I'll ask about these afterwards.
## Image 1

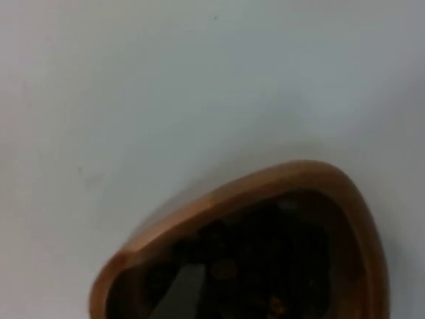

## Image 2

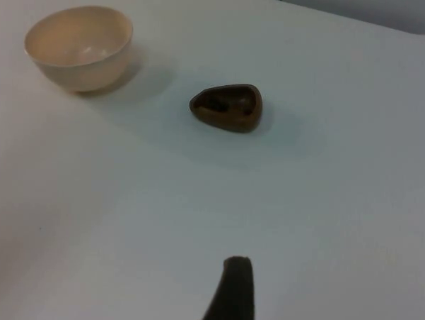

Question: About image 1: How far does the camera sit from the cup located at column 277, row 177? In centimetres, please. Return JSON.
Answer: {"result_cm": 15.2}

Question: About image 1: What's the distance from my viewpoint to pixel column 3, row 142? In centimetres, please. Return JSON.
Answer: {"result_cm": 17.2}

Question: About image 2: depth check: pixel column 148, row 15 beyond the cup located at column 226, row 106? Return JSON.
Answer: {"result": true}

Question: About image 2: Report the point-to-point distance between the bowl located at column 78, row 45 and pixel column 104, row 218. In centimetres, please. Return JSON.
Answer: {"result_cm": 31.4}

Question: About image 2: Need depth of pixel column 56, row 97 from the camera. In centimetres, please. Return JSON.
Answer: {"result_cm": 61.0}

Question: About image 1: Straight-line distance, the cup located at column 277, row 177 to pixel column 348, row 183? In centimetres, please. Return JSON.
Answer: {"result_cm": 2.6}

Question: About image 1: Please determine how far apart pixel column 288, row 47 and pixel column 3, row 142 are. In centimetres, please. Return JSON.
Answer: {"result_cm": 11.4}

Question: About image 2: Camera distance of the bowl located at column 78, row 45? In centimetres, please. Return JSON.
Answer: {"result_cm": 65.7}

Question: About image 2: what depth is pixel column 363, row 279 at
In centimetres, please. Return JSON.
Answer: {"result_cm": 40.7}

